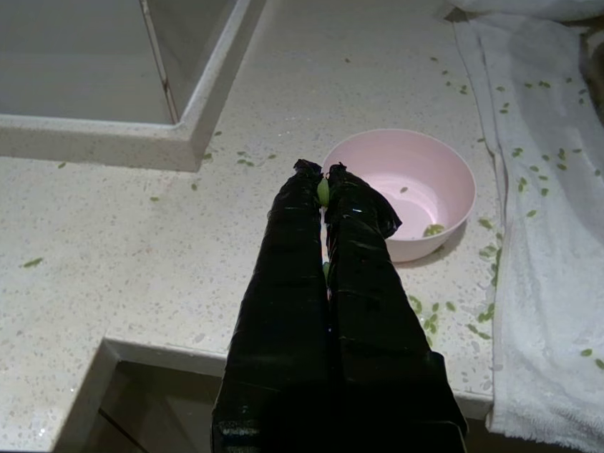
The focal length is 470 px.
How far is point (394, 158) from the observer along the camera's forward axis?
0.427m

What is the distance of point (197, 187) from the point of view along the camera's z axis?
43.2cm

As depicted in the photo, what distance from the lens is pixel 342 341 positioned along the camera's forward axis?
0.083m

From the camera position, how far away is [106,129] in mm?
422

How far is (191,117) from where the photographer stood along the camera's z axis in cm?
43.1

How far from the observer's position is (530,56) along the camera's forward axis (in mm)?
547

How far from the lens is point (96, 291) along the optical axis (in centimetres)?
36.5

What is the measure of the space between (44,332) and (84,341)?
0.035 metres

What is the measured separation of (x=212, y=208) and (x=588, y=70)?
0.441 metres

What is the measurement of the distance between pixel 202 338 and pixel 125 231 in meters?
0.130

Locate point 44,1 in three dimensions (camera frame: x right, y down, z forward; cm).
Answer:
(-19.6, -17.2, 33.8)

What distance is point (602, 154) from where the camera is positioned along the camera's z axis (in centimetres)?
44.3

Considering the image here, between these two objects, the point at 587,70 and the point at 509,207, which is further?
the point at 587,70

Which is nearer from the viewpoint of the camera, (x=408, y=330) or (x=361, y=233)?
(x=408, y=330)

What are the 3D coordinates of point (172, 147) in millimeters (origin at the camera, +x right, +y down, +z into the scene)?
(-120, -74, 423)

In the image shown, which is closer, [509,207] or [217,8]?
[509,207]

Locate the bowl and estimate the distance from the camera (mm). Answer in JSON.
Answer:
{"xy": [416, 187], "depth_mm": 425}
